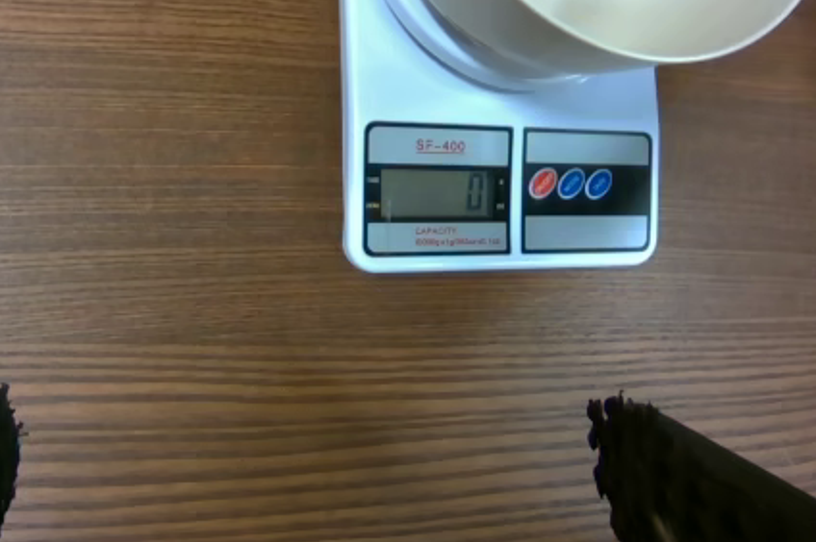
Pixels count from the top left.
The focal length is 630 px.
<question>What advance is still needed to bring the fingertips level with the display?</question>
<answer>6.6 inches.</answer>
<question>Give the distance from the end effector fingertips to the scale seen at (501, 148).</question>
<answer>7.9 inches.</answer>
<question>Check: the display lies to the left of the end effector?</question>
<answer>Nope.</answer>
